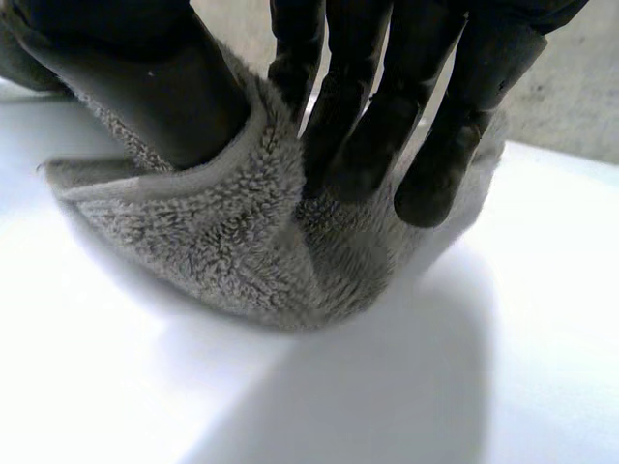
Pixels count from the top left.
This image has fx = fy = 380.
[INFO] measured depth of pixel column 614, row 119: 19 inches.
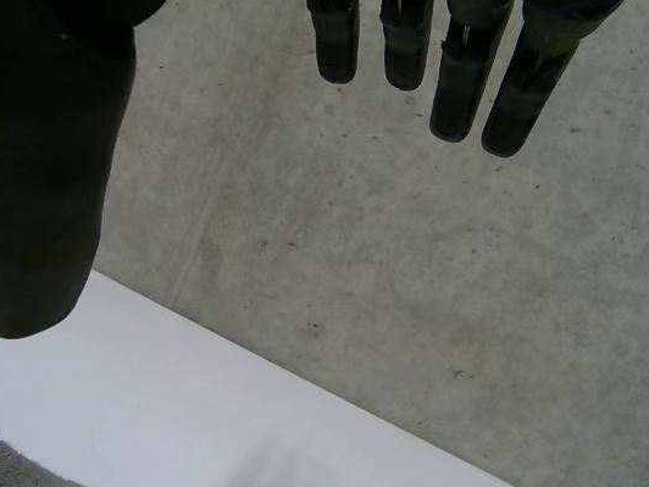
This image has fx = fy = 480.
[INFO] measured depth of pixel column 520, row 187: 24 inches.
